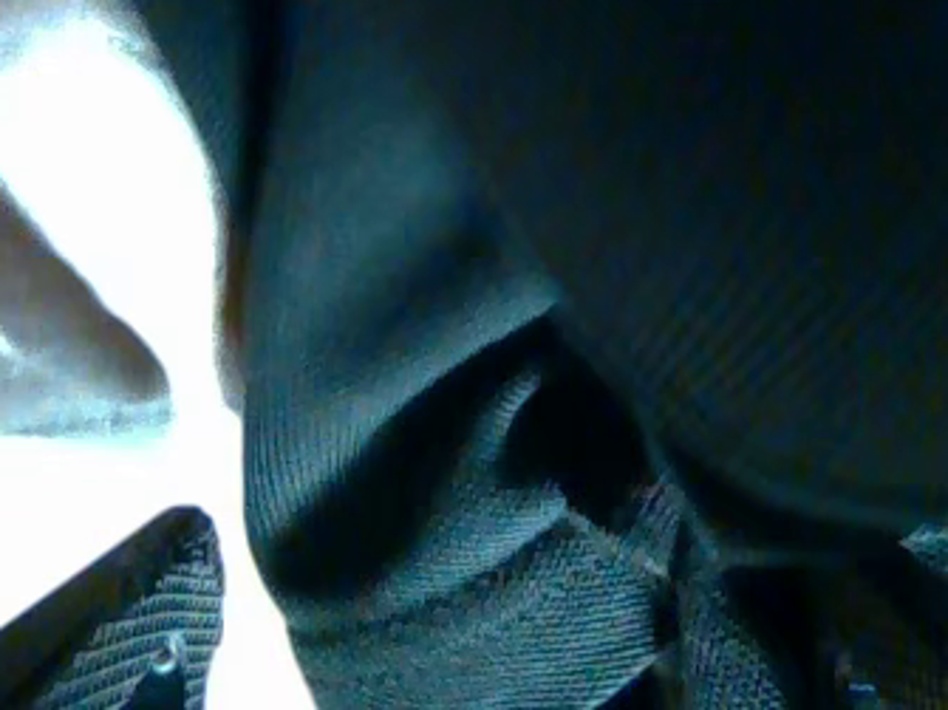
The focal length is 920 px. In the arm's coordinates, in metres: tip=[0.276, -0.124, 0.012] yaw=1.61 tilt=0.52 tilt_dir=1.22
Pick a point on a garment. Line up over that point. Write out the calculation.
Garment: at (788, 69)
Going straight down, the gripper lands at: (460, 493)
Offset right in the image ≈ 0.037 m
Offset up in the image ≈ 0.043 m
Image right, in the arm's axes = (cos(yaw), sin(yaw)) = (cos(1.61), sin(1.61)) = (-0.039, 0.999)
Image up, in the arm's axes = (-sin(yaw), cos(yaw)) = (-0.999, -0.039)
Move = offset right × image right + offset up × image up = 0.037 × (-0.039, 0.999) + 0.043 × (-0.999, -0.039) = (-0.044, 0.035) m
Target = tip + move = (0.276, -0.124) + (-0.044, 0.035) = (0.232, -0.089) m
Length of the move = √((-0.044)² + 0.035²) = 0.056 m
Lined up before the move (within 0.02 m)? 0.056 ≥ 0.02, so no
